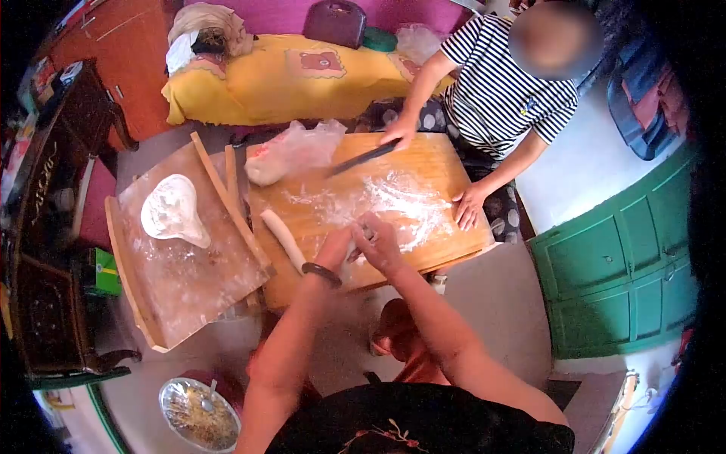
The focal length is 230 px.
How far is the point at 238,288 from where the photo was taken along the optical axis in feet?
1.249

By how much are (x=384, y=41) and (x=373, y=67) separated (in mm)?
267

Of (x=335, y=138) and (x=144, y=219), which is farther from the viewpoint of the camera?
(x=335, y=138)

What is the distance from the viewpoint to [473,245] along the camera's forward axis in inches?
25.32

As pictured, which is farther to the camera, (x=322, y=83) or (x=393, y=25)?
(x=393, y=25)

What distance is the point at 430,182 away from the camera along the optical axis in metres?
0.676

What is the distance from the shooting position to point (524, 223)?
122.8 centimetres

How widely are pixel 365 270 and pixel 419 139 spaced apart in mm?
471

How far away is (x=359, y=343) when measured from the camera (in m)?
0.888

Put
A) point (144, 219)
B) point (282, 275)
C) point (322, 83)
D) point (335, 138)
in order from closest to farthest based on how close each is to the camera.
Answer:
point (144, 219), point (282, 275), point (335, 138), point (322, 83)

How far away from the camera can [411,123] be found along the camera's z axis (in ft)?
1.920

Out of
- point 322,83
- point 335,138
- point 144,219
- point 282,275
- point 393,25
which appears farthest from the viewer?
point 393,25

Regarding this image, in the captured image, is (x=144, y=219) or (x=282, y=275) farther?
(x=282, y=275)

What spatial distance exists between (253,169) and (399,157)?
16.34 inches

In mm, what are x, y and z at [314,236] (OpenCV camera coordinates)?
(-83, 24, 545)

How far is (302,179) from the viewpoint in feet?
1.884

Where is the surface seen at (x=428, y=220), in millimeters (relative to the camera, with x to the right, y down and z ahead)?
(218, -16, 623)

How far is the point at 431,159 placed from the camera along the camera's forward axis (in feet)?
2.324

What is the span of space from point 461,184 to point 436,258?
0.283 metres

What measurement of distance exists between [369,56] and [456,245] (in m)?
0.970

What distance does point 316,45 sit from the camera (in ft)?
2.927

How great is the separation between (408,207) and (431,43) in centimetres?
110.9

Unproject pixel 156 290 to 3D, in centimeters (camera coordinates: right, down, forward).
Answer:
(-38.4, 12.8, 33.3)
